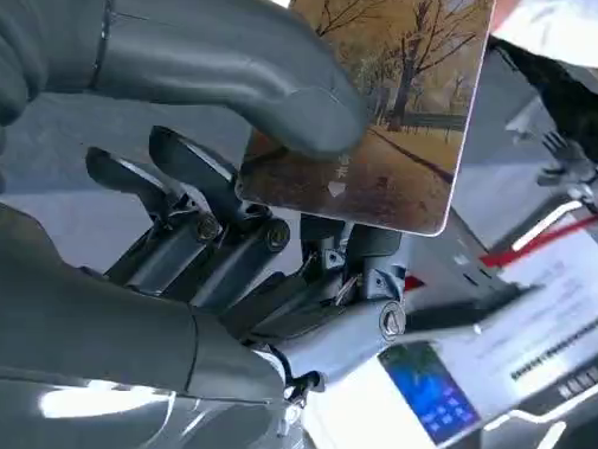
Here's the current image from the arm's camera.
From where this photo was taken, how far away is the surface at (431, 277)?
roughly 137.4 cm

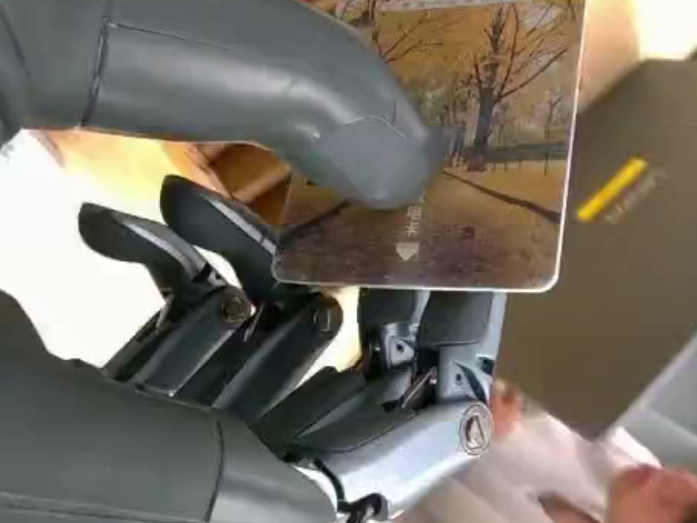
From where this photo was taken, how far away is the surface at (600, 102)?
roughly 59.5 cm

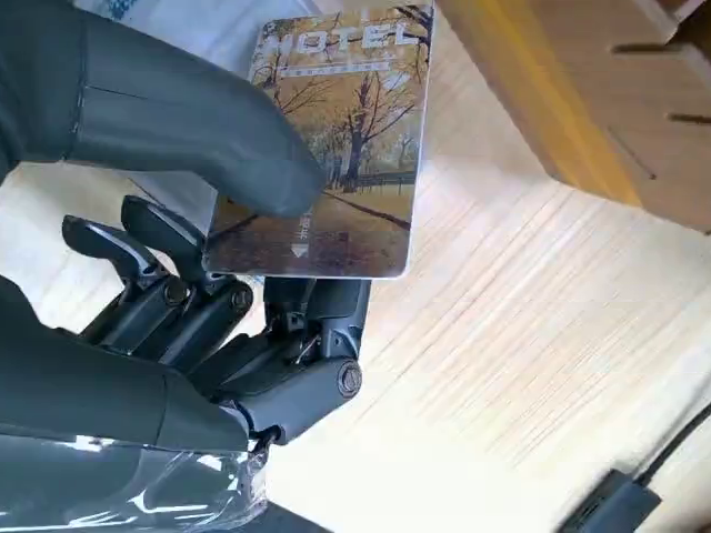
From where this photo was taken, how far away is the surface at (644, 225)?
roughly 28.6 cm

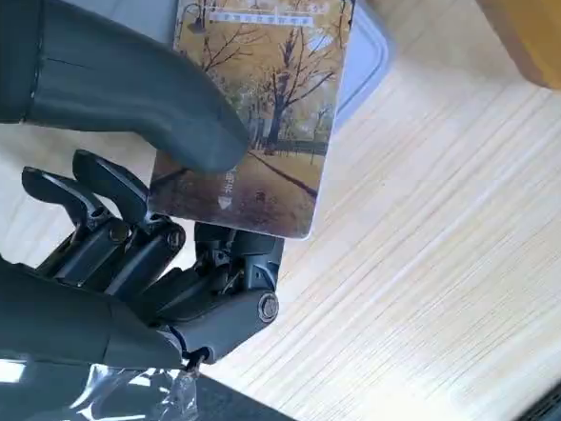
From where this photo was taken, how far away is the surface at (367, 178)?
roughly 20.7 cm

